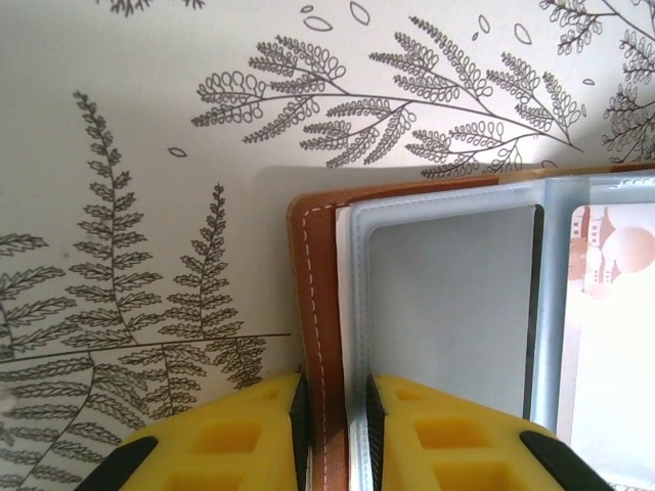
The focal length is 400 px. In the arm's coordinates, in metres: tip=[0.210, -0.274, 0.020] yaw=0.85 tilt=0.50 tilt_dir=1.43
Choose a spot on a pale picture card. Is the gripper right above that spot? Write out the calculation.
Pale picture card: pixel (614, 307)
Spot straight below the gripper: (338, 392)
Gap right in the image: about 0.084 m
Gap up in the image: about 0.010 m
Image right, in the arm's axes = (cos(yaw), sin(yaw)) = (cos(0.85), sin(0.85)) = (0.660, 0.751)
Image up, in the arm's axes = (-sin(yaw), cos(yaw)) = (-0.751, 0.660)
Move = gap right * image right + gap up * image up = 0.084 * (0.660, 0.751) + 0.010 * (-0.751, 0.660) = (0.048, 0.070) m
New position = tip + move = (0.210, -0.274) + (0.048, 0.070) = (0.258, -0.204) m
Length of the move = sqrt(0.048^2 + 0.070^2) = 0.085 m
Lined up (within 0.02 m)? 0.085 >= 0.02, so no
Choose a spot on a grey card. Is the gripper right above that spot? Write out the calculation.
Grey card: pixel (450, 307)
Spot straight below the gripper: (338, 392)
Gap right in the image: about 0.031 m
Gap up in the image: about 0.016 m
Image right, in the arm's axes = (cos(yaw), sin(yaw)) = (cos(0.85), sin(0.85)) = (0.660, 0.751)
Image up, in the arm's axes = (-sin(yaw), cos(yaw)) = (-0.751, 0.660)
Move = gap right * image right + gap up * image up = 0.031 * (0.660, 0.751) + 0.016 * (-0.751, 0.660) = (0.008, 0.034) m
New position = tip + move = (0.210, -0.274) + (0.008, 0.034) = (0.218, -0.240) m
Length of the move = sqrt(0.008^2 + 0.034^2) = 0.035 m
Lined up (within 0.02 m)? 0.035 >= 0.02, so no
